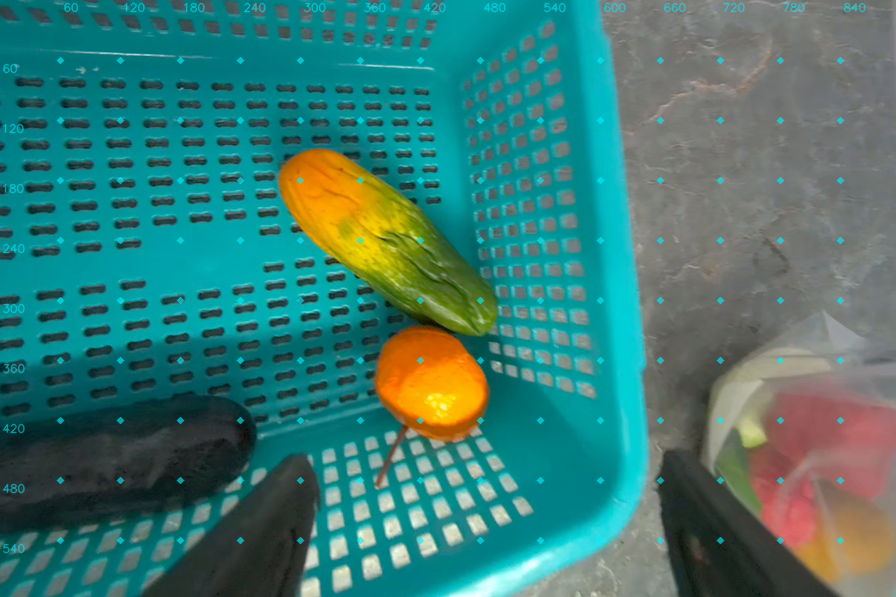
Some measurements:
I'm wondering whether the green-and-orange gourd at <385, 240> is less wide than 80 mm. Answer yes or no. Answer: Yes
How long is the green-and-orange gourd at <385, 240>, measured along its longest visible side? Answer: 128 mm
